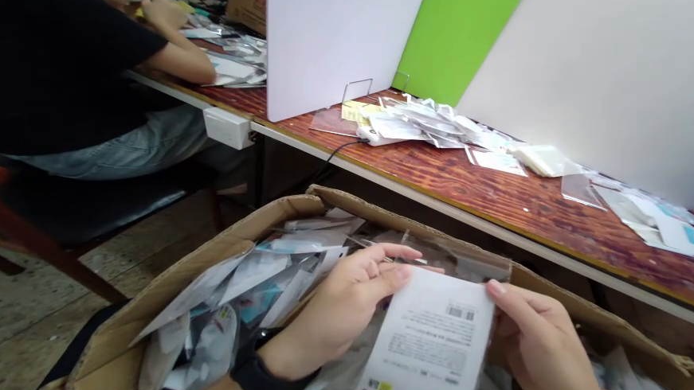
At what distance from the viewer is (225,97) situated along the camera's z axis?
551 mm

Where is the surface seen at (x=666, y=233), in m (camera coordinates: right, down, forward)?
(0.701, 0.123, 0.452)

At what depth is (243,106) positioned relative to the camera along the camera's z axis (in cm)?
54.0

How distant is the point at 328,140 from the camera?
19.98 inches

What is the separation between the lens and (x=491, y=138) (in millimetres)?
632

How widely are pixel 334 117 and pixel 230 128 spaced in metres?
0.221

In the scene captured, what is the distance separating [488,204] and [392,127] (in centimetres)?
29.2

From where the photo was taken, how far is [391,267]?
0.243m

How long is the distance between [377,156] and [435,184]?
138 mm

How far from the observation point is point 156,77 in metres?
0.576

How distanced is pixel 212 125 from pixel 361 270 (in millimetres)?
501

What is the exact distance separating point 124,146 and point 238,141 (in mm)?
253

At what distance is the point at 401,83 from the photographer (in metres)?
0.841

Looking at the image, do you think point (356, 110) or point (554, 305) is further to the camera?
point (356, 110)

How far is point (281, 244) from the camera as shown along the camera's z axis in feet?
1.422

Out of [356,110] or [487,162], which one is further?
[356,110]

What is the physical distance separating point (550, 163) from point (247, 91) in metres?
0.814

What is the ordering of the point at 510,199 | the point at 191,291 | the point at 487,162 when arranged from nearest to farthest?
the point at 191,291, the point at 510,199, the point at 487,162

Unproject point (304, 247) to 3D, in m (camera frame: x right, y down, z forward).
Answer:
(-0.061, 0.103, 0.427)

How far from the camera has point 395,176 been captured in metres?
0.460

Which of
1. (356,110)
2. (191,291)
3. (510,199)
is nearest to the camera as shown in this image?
(191,291)

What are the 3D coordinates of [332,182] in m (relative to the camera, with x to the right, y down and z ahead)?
(-0.061, -0.081, 1.229)

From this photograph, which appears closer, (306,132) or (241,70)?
(306,132)
